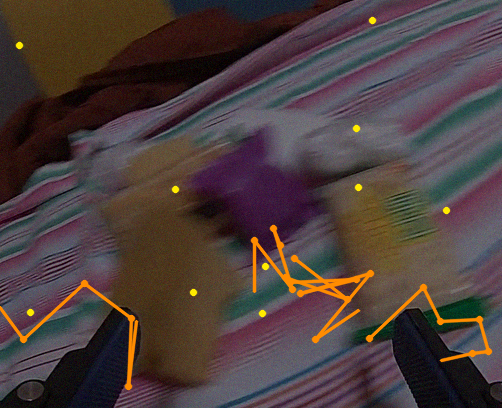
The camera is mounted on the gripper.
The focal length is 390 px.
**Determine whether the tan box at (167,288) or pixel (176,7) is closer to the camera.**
The tan box at (167,288)

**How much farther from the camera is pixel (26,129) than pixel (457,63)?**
Approximately 299 mm

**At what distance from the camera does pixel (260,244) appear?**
Approximately 216 mm

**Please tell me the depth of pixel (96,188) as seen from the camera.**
Approximately 328 mm

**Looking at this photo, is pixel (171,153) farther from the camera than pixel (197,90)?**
No

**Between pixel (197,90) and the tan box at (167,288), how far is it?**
Approximately 298 mm

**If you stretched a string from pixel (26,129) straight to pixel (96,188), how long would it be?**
Approximately 375 mm

